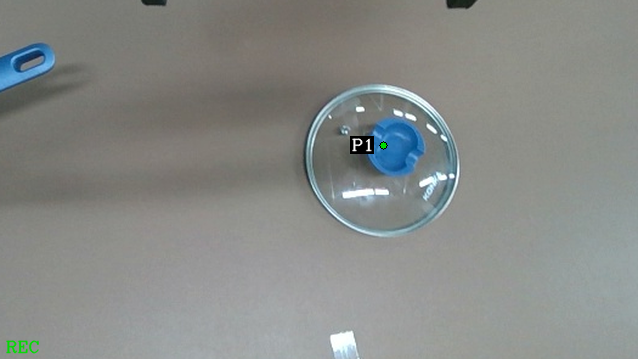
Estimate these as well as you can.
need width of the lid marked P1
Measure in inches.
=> approx. 6.8 inches
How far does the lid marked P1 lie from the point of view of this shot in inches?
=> approx. 18.8 inches
